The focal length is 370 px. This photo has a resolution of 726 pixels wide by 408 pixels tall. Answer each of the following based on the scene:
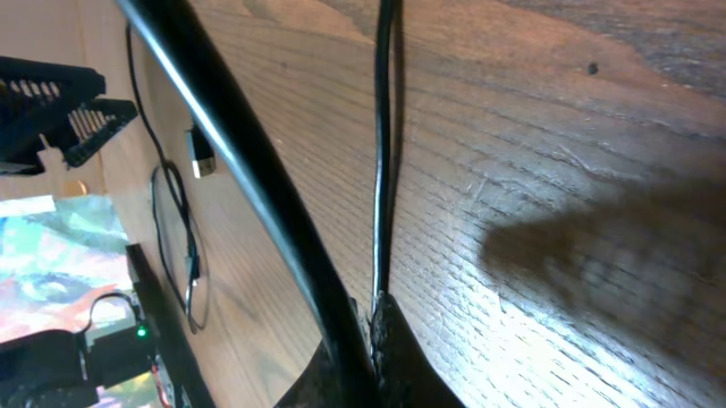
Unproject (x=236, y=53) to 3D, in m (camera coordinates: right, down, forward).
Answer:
(-0.067, -0.082, 0.201)

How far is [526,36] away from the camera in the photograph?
83 mm

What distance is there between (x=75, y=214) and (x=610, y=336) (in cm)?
107.9

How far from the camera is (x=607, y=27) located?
0.07m

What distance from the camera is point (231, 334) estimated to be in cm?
29.4

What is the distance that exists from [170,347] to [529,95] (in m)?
0.49

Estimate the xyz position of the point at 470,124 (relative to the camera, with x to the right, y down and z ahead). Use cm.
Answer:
(2.9, -2.1, 9.8)

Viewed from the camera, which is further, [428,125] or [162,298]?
[162,298]

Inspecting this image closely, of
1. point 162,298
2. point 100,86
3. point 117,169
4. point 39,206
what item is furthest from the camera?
point 39,206

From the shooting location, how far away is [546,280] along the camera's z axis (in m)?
0.09

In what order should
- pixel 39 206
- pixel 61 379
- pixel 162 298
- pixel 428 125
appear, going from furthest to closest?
1. pixel 39 206
2. pixel 162 298
3. pixel 61 379
4. pixel 428 125

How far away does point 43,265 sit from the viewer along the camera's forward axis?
0.87m

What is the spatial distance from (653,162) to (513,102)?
0.03 metres

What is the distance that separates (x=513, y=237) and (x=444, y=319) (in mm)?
38

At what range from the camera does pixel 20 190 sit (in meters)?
0.80

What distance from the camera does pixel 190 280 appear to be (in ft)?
1.07

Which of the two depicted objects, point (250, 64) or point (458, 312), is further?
point (250, 64)

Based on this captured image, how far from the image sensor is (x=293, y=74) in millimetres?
160

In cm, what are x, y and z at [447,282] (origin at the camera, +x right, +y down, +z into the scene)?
(2.7, 2.5, 11.3)

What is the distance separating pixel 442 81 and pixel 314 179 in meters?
0.08

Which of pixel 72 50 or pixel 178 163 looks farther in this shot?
pixel 72 50

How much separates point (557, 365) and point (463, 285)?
0.03m

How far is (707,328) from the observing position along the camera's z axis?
0.221 ft
